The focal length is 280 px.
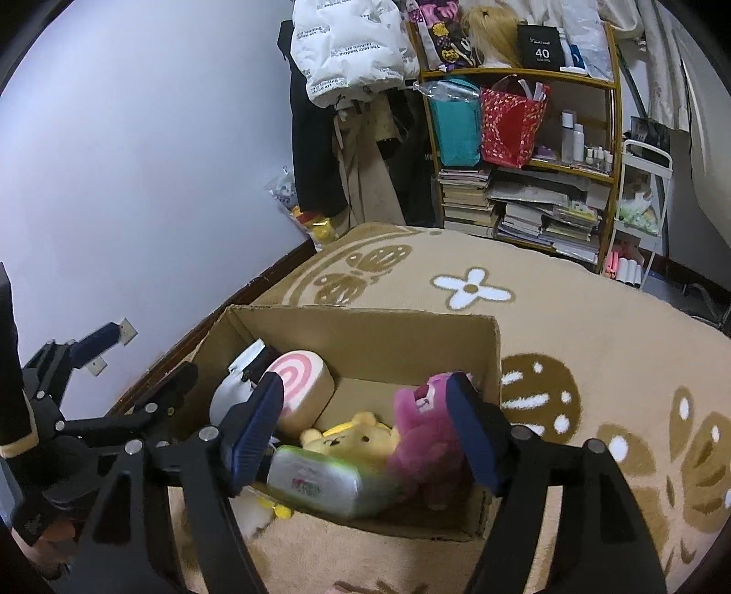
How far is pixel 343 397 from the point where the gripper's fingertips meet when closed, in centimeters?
16.3

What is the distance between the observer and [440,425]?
18.6 centimetres

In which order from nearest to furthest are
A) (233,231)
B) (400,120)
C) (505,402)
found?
(505,402), (400,120), (233,231)

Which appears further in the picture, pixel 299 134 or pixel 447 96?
pixel 299 134

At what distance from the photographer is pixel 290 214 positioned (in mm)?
1109

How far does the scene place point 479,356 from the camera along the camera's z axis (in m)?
0.205

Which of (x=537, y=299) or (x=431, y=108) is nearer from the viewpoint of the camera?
(x=537, y=299)

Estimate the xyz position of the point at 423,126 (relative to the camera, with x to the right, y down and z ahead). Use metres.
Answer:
(0.237, -0.720, 0.972)

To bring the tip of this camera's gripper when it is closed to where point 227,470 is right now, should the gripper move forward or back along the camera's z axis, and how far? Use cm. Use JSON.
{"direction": "back", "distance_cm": 6.6}

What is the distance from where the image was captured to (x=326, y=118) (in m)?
0.830

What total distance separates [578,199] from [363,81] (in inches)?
32.45

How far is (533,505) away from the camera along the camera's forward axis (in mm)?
45

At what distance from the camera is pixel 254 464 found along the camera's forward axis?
0.075 metres

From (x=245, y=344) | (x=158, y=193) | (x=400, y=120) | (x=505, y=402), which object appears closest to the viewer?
(x=505, y=402)

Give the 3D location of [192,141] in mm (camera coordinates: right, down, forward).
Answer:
(-654, -611, 787)

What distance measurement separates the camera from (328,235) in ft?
3.825

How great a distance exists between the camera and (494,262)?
39.9cm

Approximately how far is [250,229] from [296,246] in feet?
0.881

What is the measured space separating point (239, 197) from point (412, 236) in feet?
2.778

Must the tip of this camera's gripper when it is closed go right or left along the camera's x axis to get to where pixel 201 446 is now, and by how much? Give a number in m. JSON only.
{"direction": "left", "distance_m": 0.050}

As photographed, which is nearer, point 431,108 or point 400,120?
point 431,108

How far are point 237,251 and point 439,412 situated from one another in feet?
3.720

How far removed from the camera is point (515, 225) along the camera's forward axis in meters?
0.921

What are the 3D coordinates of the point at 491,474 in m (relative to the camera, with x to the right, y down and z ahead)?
(0.035, 0.048, 0.063)

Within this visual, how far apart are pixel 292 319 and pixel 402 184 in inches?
37.91

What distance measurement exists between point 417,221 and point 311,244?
1.791 ft

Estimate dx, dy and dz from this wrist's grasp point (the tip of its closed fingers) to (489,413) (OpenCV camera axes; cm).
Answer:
(4.1, 0.1, -4.6)
